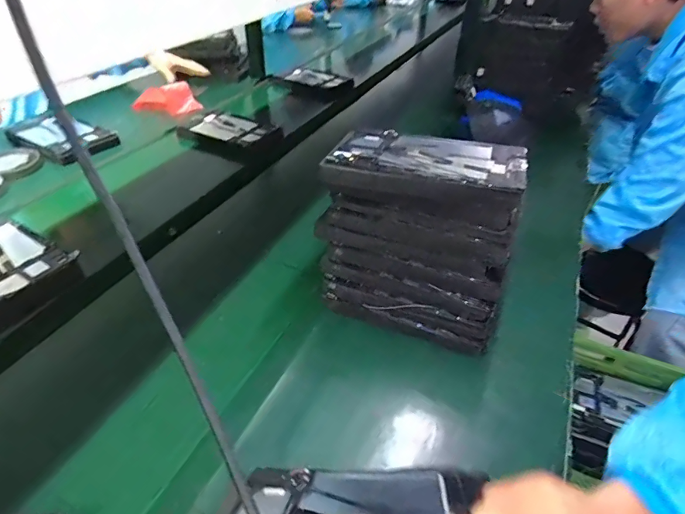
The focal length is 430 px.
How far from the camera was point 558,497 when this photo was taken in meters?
0.307

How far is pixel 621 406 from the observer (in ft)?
3.002

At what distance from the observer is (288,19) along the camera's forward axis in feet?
6.489

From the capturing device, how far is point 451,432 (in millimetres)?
510

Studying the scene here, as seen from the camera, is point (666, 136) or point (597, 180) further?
point (597, 180)

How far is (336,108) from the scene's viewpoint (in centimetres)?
134.8

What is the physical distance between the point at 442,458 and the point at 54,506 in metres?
0.418

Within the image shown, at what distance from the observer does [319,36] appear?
2036 mm

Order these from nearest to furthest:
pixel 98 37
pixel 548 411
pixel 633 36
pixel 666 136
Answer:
pixel 548 411, pixel 666 136, pixel 633 36, pixel 98 37

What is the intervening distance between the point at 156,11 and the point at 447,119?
1.419 m

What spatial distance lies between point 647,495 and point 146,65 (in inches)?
61.21

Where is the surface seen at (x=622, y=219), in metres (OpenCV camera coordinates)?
(0.563, -0.076, 0.866)

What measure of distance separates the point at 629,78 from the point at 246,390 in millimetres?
1283

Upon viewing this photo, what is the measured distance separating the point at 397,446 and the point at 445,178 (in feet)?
1.053

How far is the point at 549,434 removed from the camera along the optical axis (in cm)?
52.8

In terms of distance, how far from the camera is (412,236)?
566 millimetres

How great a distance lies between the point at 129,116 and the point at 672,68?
1572 mm

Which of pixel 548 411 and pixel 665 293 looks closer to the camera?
pixel 548 411

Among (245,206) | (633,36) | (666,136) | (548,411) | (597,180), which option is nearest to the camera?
(548,411)

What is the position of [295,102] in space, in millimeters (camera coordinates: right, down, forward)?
(-165, -548, 1527)

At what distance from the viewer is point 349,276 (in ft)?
2.074

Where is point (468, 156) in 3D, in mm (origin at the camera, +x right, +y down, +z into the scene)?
(165, -133, 567)

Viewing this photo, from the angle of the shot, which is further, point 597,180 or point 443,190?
point 597,180
